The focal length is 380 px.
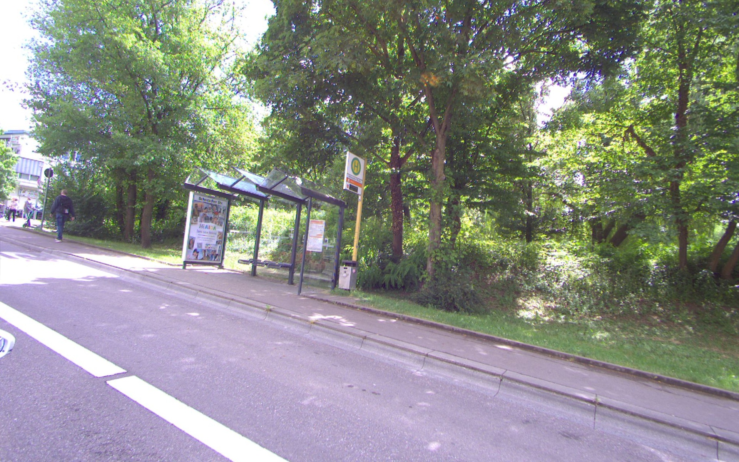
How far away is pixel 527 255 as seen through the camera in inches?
539

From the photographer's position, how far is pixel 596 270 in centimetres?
1247

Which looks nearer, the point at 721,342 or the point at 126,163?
the point at 721,342

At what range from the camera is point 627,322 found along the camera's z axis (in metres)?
9.49

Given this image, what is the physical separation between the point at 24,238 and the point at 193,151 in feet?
22.8

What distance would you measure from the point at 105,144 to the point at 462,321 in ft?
44.6

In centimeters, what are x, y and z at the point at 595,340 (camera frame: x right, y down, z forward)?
(471, 201, 799)

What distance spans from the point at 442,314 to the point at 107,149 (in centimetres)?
1287

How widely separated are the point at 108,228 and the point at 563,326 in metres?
20.8

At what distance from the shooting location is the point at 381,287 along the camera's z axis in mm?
12246

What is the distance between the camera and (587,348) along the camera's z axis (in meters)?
6.70

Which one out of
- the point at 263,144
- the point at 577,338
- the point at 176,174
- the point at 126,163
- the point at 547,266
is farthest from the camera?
the point at 263,144

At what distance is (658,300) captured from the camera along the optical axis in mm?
10426

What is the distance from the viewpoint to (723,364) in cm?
665

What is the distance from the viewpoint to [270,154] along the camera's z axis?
3309 centimetres

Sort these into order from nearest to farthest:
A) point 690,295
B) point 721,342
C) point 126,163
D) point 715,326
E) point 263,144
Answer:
point 721,342 → point 715,326 → point 690,295 → point 126,163 → point 263,144

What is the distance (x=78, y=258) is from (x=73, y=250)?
2.34 meters

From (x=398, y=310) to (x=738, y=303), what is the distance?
30.4 feet

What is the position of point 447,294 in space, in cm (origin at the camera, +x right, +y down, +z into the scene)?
(191, 128, 954)

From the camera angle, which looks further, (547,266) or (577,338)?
(547,266)

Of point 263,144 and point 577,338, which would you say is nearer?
point 577,338

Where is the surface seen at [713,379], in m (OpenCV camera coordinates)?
(4.95, 1.92, 5.50)

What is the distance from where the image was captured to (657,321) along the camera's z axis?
9.32m
